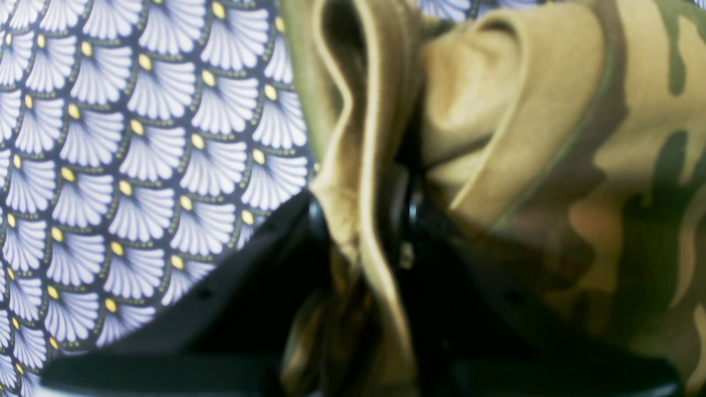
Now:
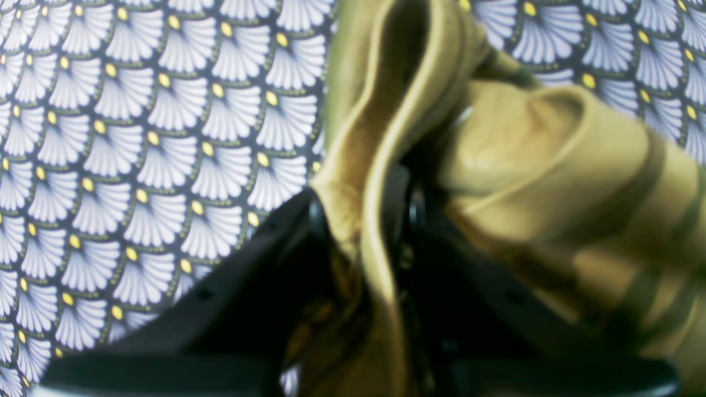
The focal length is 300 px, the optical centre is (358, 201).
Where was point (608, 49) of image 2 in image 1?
out of view
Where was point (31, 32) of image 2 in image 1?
out of view
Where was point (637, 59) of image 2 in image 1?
out of view
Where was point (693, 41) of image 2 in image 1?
out of view
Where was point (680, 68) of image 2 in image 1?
out of view
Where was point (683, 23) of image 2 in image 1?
out of view
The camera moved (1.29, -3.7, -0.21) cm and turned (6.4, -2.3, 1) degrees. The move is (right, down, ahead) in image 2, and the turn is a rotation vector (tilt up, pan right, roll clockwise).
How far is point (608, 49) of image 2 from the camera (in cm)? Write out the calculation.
Same point in image 1: out of view, so can't triangulate
Depth by eye ~ 11.4 cm
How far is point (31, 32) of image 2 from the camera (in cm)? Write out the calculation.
Same point in image 1: out of view, so can't triangulate
Depth by eye ~ 13.6 cm
